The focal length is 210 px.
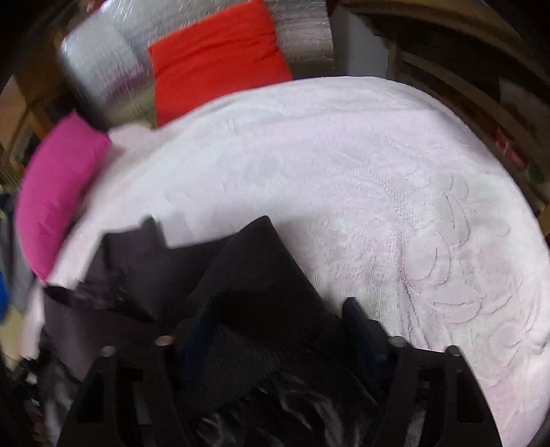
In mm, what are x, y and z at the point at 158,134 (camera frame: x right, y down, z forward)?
(-263, -236, 366)

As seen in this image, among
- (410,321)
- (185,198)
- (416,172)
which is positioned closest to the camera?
(410,321)

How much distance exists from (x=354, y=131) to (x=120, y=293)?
1.085ft

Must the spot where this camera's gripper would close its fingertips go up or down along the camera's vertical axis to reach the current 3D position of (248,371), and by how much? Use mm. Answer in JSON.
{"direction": "down", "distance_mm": 41}

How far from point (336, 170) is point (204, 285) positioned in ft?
0.546

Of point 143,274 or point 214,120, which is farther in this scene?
point 214,120

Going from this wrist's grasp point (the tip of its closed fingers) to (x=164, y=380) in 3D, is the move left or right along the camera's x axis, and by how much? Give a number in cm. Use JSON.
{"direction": "left", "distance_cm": 3.7}

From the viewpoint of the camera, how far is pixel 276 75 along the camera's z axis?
41.2 cm

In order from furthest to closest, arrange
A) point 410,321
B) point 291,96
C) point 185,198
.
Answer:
1. point 291,96
2. point 185,198
3. point 410,321

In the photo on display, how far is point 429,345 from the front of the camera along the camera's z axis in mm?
112

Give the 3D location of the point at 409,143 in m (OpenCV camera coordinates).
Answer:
(0.164, -0.123, 0.205)

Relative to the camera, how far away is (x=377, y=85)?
0.305 metres

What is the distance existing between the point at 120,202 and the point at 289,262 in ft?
1.010

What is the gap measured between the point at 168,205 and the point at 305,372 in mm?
236

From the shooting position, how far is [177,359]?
0.213 ft

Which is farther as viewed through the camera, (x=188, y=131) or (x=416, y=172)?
(x=188, y=131)

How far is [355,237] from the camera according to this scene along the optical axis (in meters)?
0.167

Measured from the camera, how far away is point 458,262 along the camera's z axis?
131 mm

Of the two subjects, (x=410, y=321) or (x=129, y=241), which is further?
(x=129, y=241)

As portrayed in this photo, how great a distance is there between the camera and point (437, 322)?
117 mm

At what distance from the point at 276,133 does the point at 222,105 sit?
19.6cm

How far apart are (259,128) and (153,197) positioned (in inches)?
7.07

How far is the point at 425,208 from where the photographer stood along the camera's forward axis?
162 millimetres

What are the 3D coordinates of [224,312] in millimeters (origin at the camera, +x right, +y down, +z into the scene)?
(-34, 45, 127)

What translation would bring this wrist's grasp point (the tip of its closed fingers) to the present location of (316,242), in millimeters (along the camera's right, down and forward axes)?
(30, -36, 44)

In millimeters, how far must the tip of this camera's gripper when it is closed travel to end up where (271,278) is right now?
15

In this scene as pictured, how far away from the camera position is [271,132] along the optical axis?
0.860ft
